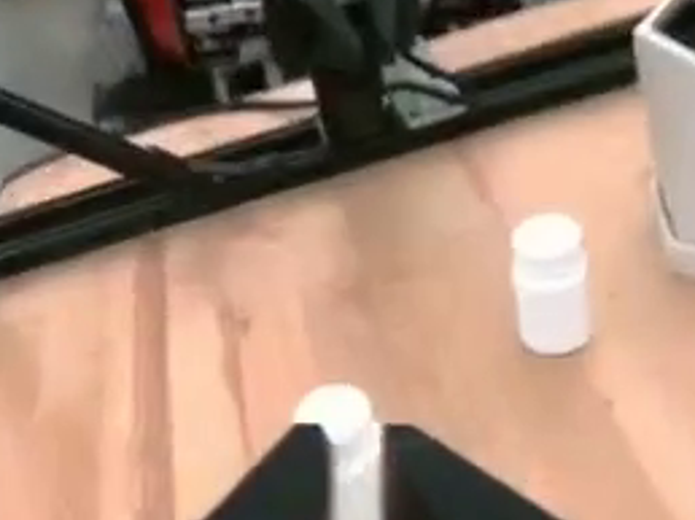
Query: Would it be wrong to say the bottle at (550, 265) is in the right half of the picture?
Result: no
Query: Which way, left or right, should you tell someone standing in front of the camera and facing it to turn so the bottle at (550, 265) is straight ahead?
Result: left
